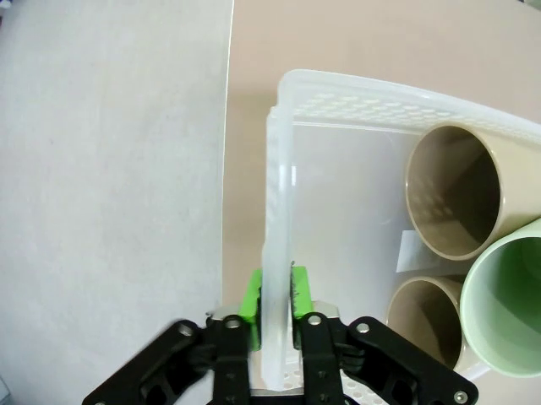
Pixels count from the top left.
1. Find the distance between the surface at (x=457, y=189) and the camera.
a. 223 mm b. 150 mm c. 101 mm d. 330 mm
a. 223 mm
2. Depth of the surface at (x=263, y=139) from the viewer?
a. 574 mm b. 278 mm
b. 278 mm
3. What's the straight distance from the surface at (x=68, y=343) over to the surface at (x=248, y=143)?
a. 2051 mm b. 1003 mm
a. 2051 mm
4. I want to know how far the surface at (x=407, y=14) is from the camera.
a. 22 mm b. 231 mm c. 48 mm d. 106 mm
b. 231 mm
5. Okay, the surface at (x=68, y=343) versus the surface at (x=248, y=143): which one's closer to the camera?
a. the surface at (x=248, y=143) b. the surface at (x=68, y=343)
a. the surface at (x=248, y=143)
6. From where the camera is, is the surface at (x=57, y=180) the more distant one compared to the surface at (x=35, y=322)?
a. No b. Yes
a. No
